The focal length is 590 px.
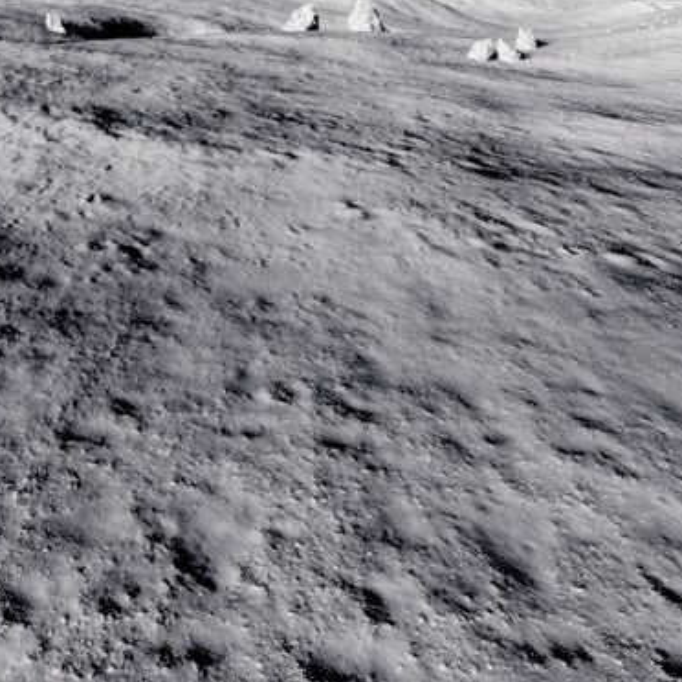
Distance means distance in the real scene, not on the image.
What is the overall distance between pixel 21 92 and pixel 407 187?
83.9 ft

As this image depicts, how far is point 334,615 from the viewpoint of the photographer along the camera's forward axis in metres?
6.61

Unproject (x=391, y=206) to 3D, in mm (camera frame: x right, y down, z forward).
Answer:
(1926, -4722, 22293)

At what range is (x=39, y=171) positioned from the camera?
76.6 feet

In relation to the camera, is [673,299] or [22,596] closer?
[22,596]

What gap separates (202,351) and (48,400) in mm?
2943

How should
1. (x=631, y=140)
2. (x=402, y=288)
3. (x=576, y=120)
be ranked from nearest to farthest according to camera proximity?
(x=402, y=288) → (x=631, y=140) → (x=576, y=120)

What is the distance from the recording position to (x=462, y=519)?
26.6 feet

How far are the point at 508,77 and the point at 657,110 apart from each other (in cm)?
1932

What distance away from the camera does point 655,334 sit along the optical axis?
1389 cm

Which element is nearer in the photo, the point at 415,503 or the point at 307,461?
the point at 415,503

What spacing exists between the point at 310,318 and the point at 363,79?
158 feet

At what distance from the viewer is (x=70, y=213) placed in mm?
19325

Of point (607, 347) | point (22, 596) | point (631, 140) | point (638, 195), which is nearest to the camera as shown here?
point (22, 596)

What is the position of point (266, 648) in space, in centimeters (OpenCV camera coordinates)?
(-83, 345, 621)

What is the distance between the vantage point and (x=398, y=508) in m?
8.26

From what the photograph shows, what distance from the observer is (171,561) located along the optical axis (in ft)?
23.9

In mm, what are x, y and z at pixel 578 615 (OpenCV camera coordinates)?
(2955, 3398, 6646)

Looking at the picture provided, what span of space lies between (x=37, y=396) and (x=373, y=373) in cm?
597

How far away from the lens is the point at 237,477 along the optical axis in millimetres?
8772

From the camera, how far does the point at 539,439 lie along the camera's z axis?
32.5ft

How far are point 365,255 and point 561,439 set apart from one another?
9.21 m
